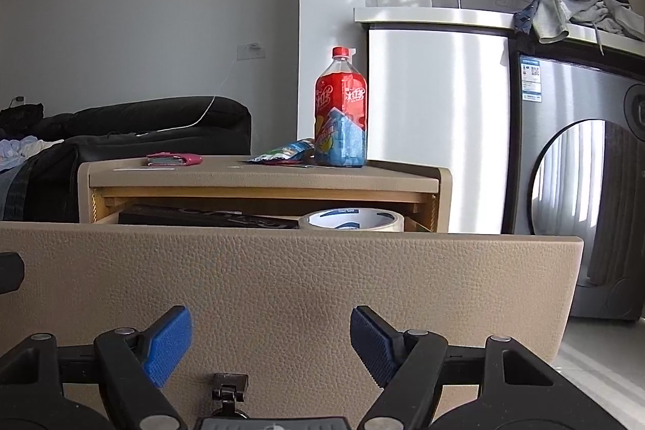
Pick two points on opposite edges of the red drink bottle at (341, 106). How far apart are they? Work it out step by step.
True size ~ 9.0 cm
Opposite edges: (314, 105), (367, 107)
Size in pixels = sqrt((367 - 314)**2 + (107 - 105)**2) = 53 px
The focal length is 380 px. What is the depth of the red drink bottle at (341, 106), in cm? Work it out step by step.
Depth = focal length * true size / size in pixels = 380 * 9.0 / 53 = 64.5 cm
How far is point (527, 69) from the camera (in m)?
0.837
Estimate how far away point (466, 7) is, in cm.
133.5
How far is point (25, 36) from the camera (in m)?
2.665
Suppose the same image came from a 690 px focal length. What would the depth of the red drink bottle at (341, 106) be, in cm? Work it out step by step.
Depth = focal length * true size / size in pixels = 690 * 9.0 / 53 = 117.2 cm
